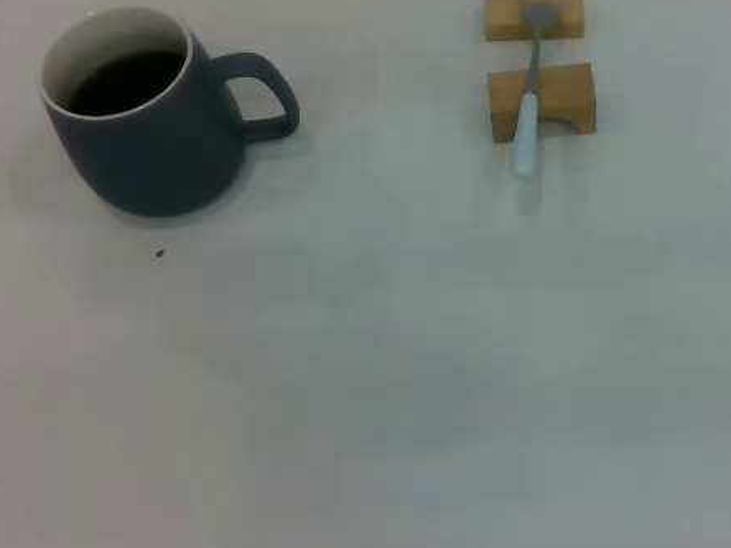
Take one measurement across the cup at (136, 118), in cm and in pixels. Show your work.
Physical size: about 9.4 cm
Opposite edges: (78, 169), (208, 56)
Apparent size = sqrt((208 - 78)^2 + (169 - 56)^2) = 172 px
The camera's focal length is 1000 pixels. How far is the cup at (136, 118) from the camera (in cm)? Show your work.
Depth = focal length * physical size / apparent size = 1000 * 9.4 / 172 = 54.7 cm
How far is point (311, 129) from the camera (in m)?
0.597
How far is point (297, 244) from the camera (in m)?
0.558
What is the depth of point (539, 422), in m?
0.498
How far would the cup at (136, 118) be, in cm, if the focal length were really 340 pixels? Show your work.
Depth = focal length * physical size / apparent size = 340 * 9.4 / 172 = 18.6 cm
